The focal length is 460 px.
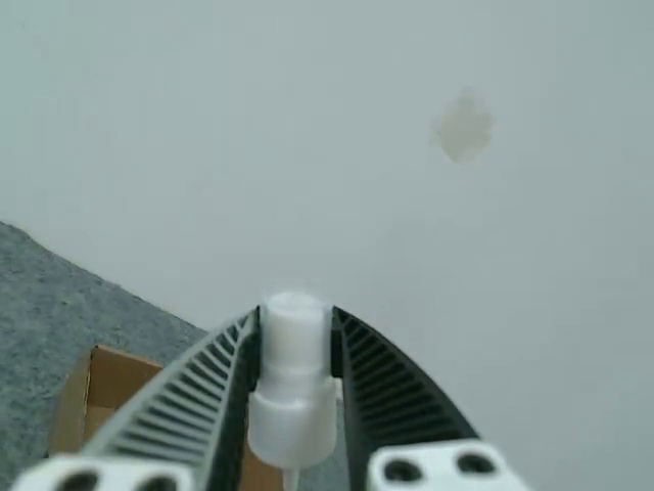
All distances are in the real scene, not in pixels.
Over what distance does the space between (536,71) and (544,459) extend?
25.51 inches

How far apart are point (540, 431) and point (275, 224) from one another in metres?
0.572

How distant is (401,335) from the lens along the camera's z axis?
657 mm

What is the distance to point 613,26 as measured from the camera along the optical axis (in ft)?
1.588

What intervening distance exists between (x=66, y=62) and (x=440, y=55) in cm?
36.3

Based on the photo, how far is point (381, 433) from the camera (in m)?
0.085

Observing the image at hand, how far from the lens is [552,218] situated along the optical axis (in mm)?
578

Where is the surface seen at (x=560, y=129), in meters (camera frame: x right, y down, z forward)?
(0.265, -0.139, 0.524)

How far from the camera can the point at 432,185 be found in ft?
1.775

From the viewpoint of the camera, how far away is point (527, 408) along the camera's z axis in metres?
0.745

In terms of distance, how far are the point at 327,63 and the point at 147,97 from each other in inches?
7.13

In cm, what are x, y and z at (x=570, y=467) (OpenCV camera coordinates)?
(42.4, 37.5, 80.0)

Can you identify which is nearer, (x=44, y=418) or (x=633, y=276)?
(x=44, y=418)

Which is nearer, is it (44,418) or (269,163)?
(44,418)

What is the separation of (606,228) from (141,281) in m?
0.584

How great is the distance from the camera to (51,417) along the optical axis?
0.351m

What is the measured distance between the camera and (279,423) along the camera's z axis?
126 mm

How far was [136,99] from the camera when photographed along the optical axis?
1.500 feet

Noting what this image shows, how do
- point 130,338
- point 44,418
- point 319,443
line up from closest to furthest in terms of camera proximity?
point 319,443 < point 44,418 < point 130,338

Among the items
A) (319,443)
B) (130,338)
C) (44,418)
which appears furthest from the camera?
(130,338)

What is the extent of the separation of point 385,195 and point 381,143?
0.067 meters

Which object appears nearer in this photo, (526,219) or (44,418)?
(44,418)

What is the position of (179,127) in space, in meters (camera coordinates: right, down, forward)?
(-0.153, -0.130, 0.482)
